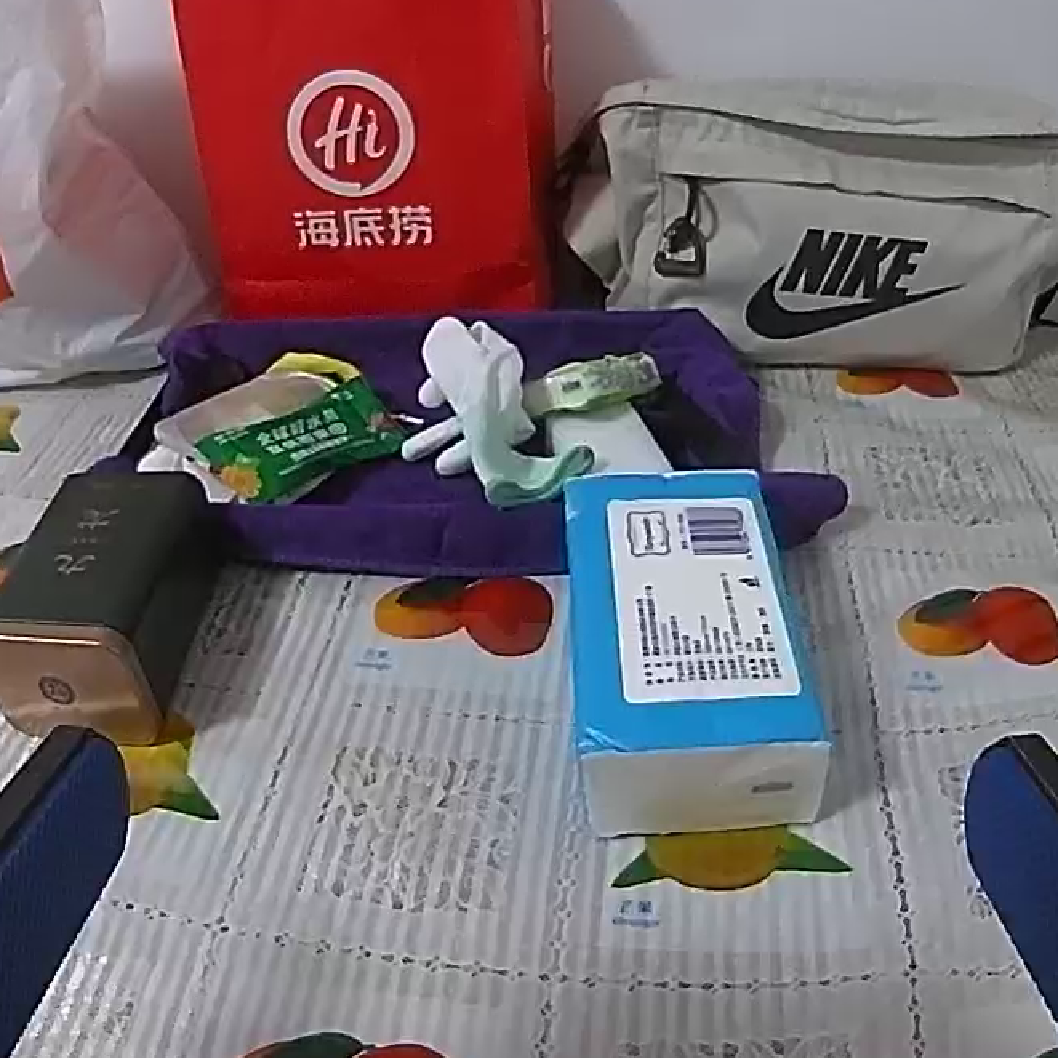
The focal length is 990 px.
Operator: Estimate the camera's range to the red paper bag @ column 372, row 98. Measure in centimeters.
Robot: 58.6 cm
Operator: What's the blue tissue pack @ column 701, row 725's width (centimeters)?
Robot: 8.8 cm
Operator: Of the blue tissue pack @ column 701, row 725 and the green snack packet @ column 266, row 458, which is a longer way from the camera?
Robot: The green snack packet
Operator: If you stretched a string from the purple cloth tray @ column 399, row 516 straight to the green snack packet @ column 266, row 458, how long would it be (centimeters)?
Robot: 8.8 cm
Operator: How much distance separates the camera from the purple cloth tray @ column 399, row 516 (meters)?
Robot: 0.467 m
